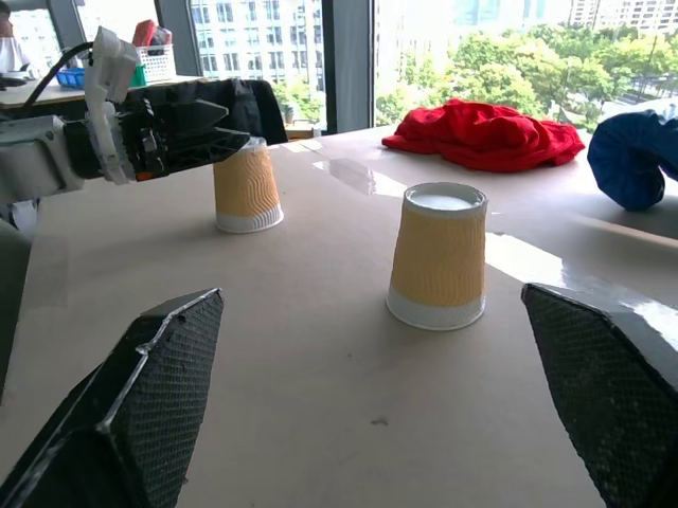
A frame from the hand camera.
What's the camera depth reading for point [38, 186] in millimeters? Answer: approx. 321 millimetres
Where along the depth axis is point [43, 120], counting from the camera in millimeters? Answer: approx. 331 millimetres
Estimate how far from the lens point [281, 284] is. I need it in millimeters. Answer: approx. 339 millimetres
